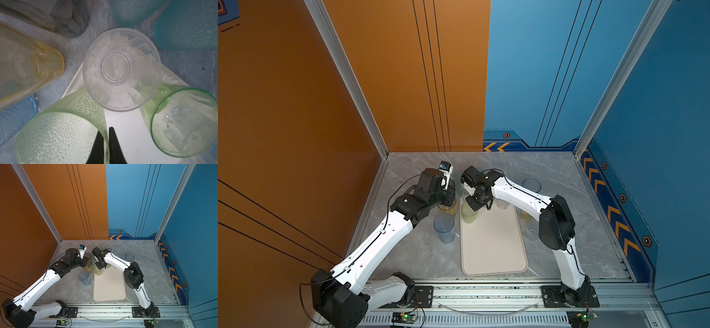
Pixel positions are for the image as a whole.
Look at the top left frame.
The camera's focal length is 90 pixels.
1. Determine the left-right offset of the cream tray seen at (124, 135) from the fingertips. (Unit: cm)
Roughly 3.6cm right for the cream tray seen at (124, 135).
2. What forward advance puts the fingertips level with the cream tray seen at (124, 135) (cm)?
5.5cm or so.
